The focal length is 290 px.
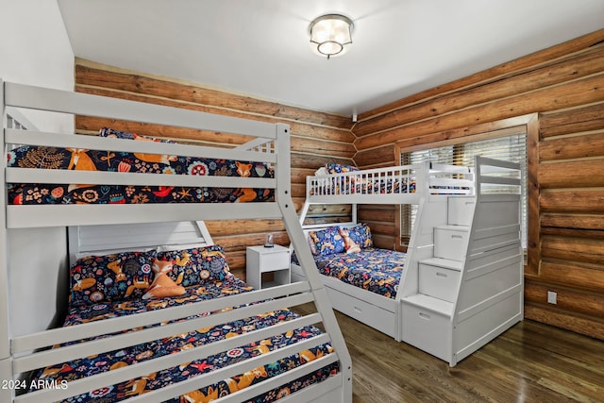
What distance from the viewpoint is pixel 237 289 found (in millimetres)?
2377

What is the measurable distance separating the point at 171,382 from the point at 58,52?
250 centimetres

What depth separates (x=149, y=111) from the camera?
105 centimetres

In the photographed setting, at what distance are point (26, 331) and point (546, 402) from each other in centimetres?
289

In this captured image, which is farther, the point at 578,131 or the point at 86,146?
the point at 578,131

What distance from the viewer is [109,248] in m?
2.62

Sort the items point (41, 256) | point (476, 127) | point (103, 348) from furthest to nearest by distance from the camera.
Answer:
point (476, 127)
point (41, 256)
point (103, 348)

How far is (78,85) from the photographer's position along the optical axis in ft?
9.25

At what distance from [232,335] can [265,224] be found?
2.26 meters

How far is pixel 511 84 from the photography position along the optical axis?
293cm

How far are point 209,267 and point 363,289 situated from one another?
1.43 metres

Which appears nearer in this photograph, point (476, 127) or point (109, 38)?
point (109, 38)

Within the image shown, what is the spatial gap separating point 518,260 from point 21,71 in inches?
155

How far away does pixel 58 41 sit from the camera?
218cm

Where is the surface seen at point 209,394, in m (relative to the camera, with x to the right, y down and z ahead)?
(-0.37, 0.77, 1.17)

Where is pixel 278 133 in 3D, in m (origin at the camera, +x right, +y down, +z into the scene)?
(-0.11, -0.31, 1.35)

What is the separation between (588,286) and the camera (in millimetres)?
2500

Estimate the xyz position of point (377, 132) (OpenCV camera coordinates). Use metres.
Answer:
(1.12, -1.02, 4.35)

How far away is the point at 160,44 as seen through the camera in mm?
2586

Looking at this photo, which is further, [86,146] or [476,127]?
[476,127]

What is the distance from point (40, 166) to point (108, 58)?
248 centimetres

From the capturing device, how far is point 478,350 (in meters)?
2.29

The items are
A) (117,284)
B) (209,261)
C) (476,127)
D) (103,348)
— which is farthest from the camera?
(476,127)
